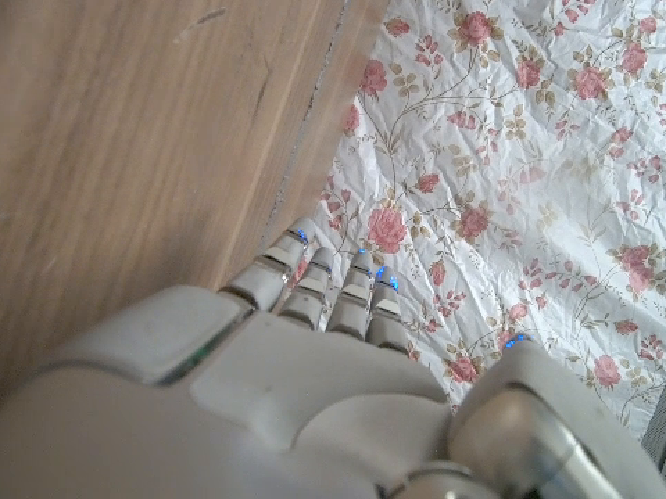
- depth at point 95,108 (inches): 4.6
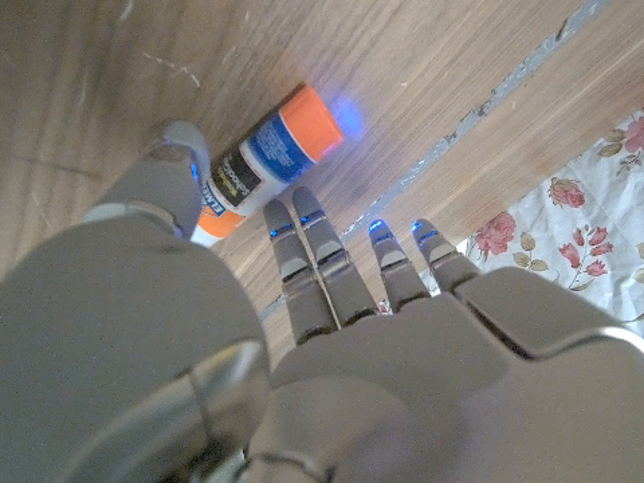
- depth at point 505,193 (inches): 14.1
